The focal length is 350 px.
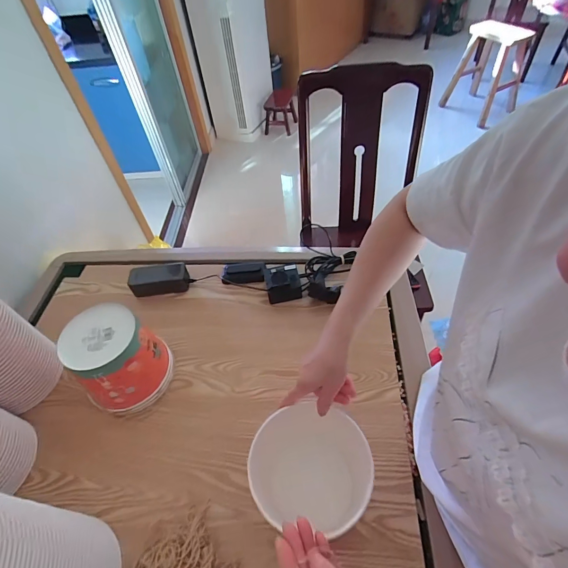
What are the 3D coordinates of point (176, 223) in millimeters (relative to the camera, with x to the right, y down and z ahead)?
(-677, -381, 2237)

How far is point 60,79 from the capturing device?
3.785ft

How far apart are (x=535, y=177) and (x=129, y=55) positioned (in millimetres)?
2260

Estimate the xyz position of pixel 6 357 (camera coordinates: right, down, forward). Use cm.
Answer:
(-48.0, 12.7, 61.3)

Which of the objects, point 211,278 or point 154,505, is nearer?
point 154,505

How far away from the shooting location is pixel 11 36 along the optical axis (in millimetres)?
997

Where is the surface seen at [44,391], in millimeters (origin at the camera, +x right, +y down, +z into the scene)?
(-466, 208, 688)

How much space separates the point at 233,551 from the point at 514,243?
550 millimetres

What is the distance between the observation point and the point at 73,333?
600 millimetres

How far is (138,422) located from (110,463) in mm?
76

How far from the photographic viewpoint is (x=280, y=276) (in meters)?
0.78

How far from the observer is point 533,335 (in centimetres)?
27.4

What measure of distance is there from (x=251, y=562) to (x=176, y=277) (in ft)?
1.83

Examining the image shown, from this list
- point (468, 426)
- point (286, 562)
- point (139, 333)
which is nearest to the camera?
point (286, 562)

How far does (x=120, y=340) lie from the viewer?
588 millimetres

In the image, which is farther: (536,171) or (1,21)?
(1,21)

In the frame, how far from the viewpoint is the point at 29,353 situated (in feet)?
2.13

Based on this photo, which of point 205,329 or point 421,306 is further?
point 421,306

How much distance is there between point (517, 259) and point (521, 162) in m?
0.08

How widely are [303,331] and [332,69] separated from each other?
82.3 cm

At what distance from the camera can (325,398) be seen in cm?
47.4

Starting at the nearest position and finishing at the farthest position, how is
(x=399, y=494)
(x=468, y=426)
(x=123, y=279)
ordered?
(x=468, y=426)
(x=399, y=494)
(x=123, y=279)

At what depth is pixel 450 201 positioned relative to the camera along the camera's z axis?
37.4 centimetres
